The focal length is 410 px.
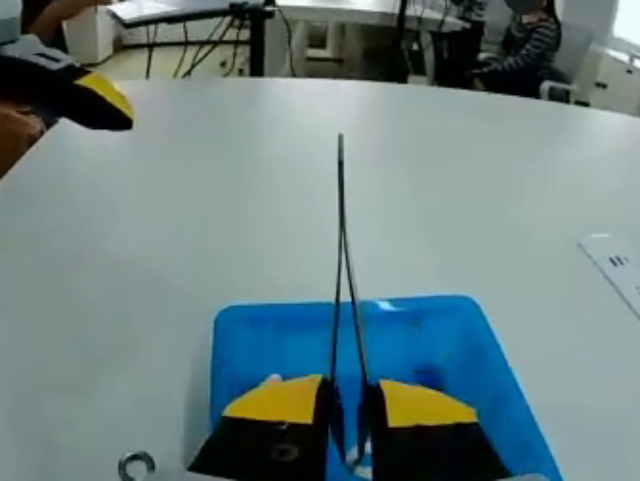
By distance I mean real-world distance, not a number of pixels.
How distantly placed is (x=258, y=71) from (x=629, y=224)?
2.649 feet

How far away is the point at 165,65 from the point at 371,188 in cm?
361.0

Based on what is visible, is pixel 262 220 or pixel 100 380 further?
pixel 262 220

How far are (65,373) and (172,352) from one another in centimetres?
6.6

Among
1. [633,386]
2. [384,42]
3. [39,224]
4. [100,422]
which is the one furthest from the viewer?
[384,42]

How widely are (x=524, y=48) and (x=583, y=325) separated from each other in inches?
76.20

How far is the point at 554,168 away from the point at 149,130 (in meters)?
0.49

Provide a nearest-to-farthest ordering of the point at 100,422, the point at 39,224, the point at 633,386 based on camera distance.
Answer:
the point at 100,422 → the point at 633,386 → the point at 39,224

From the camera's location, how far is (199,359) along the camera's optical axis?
208 mm

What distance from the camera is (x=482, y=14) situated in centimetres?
188.1

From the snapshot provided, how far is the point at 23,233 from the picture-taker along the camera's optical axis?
27.0 centimetres

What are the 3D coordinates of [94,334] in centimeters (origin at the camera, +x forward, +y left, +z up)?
(21.0, 13.5, -5.9)

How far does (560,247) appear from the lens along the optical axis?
30.4 cm

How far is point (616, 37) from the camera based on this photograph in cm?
333.0

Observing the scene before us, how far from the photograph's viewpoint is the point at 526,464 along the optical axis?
4.94 inches

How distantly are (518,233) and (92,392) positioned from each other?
0.33 m

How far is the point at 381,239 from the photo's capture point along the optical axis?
0.996ft

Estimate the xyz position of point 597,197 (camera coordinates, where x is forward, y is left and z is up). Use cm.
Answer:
(38.0, -31.4, 4.2)

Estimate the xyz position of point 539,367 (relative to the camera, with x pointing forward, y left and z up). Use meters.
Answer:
(0.209, -0.130, -0.080)

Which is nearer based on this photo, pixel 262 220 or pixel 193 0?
pixel 262 220

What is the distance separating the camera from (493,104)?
0.62m

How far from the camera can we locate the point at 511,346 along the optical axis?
0.732 feet

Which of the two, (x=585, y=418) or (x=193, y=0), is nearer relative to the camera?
(x=585, y=418)
